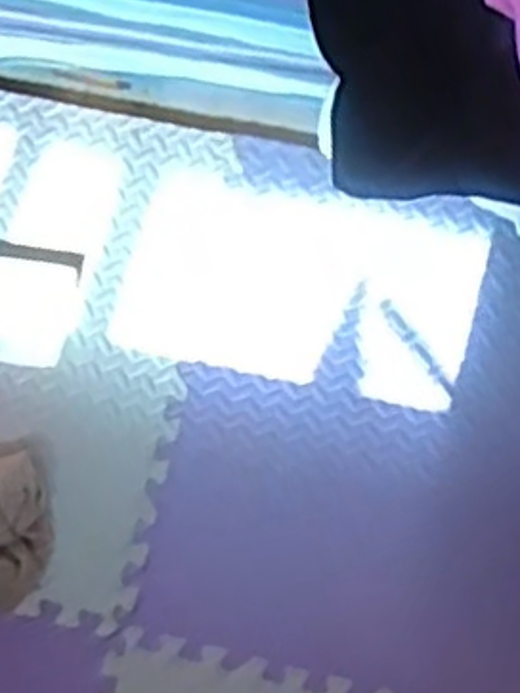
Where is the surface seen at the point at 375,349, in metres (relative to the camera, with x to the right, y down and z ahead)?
(0.131, 0.002, 1.333)

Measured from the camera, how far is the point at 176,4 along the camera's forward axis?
40.78 inches

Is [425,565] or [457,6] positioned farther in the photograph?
[425,565]

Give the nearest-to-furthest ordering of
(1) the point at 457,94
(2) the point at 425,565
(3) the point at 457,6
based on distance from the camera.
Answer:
(3) the point at 457,6 < (1) the point at 457,94 < (2) the point at 425,565

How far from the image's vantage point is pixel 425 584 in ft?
4.286

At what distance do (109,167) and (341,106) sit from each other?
41.7 cm

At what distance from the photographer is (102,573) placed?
132.4cm

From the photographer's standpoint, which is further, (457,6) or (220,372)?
(220,372)

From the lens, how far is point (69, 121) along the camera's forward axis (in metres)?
1.383

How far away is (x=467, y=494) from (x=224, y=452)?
0.888 ft

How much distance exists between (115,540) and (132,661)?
0.408ft

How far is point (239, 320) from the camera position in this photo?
135.6cm

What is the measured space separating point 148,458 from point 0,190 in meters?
0.358

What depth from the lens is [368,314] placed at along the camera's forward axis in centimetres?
133.6

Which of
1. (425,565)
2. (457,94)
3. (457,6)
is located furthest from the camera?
(425,565)

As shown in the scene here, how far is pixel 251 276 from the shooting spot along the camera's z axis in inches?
53.49

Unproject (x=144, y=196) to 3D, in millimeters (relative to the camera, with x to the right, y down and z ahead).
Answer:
(-136, -177, 1372)

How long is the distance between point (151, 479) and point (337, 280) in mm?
303

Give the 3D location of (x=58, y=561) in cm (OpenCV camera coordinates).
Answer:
(-21.8, 22.9, 132.4)

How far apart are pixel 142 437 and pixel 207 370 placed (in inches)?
4.05

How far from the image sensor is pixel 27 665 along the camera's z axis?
144.0cm

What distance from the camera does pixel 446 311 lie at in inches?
52.31
